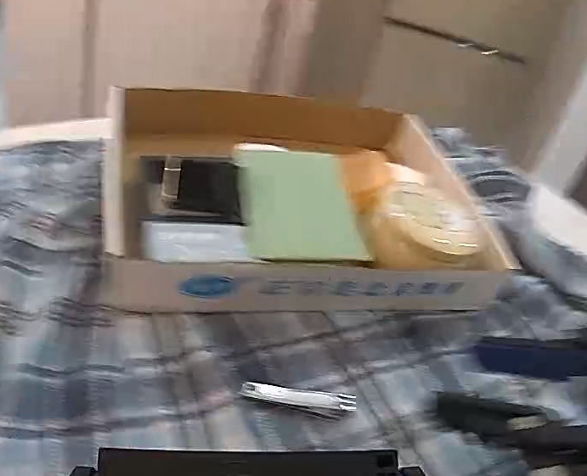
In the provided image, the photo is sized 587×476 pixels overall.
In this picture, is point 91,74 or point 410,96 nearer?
point 410,96

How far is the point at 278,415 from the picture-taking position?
0.235 metres

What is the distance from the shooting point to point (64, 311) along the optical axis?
0.246 metres

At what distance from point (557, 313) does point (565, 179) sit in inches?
66.34

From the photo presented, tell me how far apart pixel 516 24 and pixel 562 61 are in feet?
1.427

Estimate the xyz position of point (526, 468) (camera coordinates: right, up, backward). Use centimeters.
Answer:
(13.1, -11.9, -24.5)

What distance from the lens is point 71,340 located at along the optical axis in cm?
23.4

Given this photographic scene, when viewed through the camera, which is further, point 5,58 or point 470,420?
point 5,58

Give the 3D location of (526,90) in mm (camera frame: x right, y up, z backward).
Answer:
(680, 457, -1390)

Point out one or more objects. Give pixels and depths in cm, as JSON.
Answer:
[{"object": "open cardboard box", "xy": [297, 284], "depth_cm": 27.4}, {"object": "small silver tube", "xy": [297, 400], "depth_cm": 23.8}, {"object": "pale green book", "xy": [304, 206], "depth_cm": 32.1}]

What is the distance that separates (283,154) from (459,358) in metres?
0.174

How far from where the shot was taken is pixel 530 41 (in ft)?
4.198

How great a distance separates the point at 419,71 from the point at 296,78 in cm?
55.0

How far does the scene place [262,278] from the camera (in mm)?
263

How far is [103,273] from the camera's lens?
27.5 cm

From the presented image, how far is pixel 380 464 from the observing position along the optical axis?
0.363ft

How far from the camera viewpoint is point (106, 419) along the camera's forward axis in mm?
208

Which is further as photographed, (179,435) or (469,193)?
(469,193)
